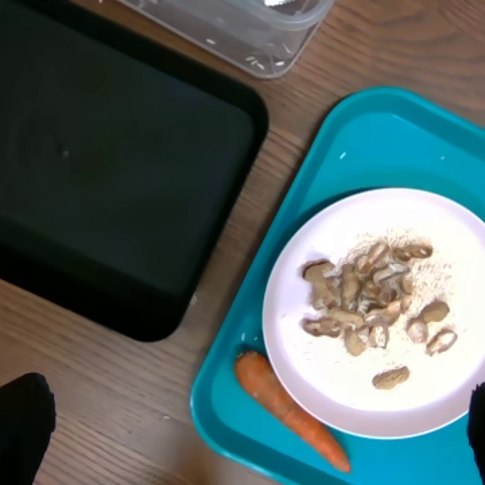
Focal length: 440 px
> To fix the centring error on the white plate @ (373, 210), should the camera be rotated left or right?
right
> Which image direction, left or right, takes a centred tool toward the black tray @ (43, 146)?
left
